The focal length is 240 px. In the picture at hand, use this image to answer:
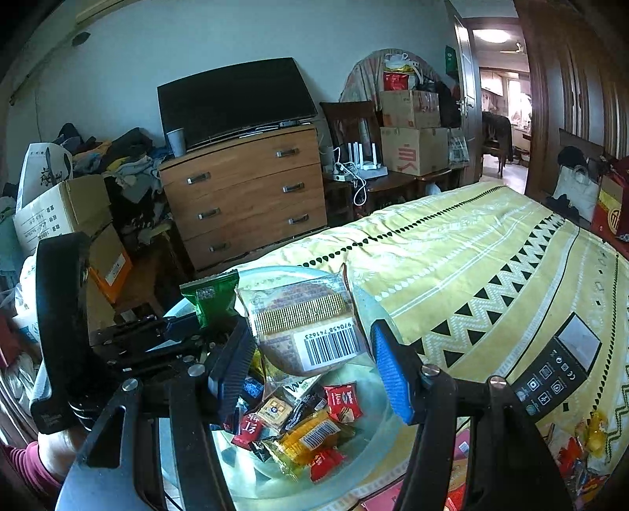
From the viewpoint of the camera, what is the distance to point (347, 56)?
1219mm

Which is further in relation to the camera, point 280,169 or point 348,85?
point 348,85

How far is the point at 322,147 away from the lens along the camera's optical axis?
1.370 metres

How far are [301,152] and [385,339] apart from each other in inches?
44.15

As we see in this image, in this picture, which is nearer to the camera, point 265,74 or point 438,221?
point 438,221

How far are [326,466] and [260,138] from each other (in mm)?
1111

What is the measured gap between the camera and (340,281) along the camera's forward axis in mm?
127

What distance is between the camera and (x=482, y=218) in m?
0.657

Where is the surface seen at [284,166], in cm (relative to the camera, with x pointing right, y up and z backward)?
(-14.0, 44.9, -106.6)

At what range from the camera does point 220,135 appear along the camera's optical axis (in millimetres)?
1000

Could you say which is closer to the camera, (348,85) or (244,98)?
(244,98)

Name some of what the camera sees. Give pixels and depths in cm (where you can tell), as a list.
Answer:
- black remote [558,366]
- barcode [331,345]: 11.0 cm
- yellow patterned sheet [471,252]: 53.1 cm
- wooden dresser [243,197]: 105.0 cm

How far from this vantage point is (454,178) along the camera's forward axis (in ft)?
5.361

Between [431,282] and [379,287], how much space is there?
117 millimetres

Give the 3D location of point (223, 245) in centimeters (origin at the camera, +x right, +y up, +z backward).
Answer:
(-43.8, 8.0, -111.1)

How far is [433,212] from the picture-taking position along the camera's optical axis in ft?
2.347

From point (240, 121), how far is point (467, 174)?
1.955m

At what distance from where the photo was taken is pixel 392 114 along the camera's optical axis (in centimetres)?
135.5
